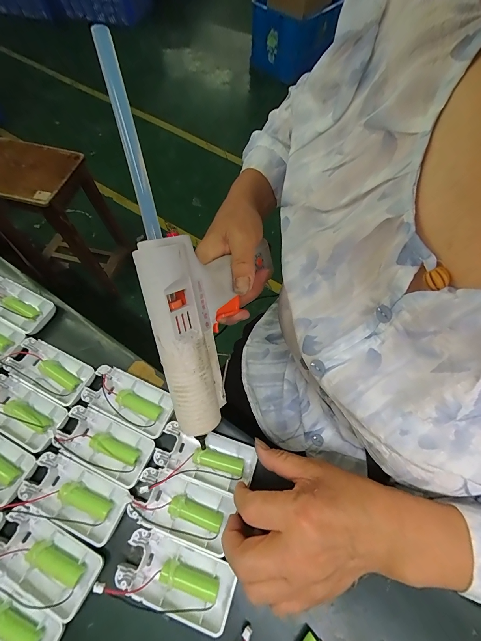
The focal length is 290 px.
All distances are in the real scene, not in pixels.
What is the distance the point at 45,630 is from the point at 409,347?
1.160 ft

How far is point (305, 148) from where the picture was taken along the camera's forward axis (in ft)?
0.846

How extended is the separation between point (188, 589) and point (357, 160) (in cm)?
36.0

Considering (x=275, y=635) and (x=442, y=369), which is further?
(x=275, y=635)

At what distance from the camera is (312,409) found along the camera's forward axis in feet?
1.115

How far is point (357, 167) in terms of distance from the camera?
0.697 ft

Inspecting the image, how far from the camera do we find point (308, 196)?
249 mm

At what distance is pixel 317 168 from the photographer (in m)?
0.248

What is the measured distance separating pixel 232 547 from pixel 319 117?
35.2cm

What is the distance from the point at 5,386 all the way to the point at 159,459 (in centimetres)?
18.4

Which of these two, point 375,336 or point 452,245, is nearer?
point 452,245

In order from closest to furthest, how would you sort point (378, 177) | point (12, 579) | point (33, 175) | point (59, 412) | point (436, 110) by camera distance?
point (436, 110) → point (378, 177) → point (12, 579) → point (59, 412) → point (33, 175)

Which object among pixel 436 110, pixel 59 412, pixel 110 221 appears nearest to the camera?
pixel 436 110

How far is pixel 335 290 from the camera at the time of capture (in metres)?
0.241

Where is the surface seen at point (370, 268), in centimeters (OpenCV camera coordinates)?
(10.0, -4.0, 22.0)

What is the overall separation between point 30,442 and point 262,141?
0.407 metres

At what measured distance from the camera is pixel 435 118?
0.557ft

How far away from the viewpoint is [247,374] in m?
0.401

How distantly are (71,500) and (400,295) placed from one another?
0.319 metres

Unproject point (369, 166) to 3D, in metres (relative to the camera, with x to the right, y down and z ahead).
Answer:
(0.093, -0.111, 0.208)

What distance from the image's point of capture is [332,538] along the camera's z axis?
0.668 feet

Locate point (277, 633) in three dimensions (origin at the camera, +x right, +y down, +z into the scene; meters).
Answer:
(0.031, 0.257, 0.236)
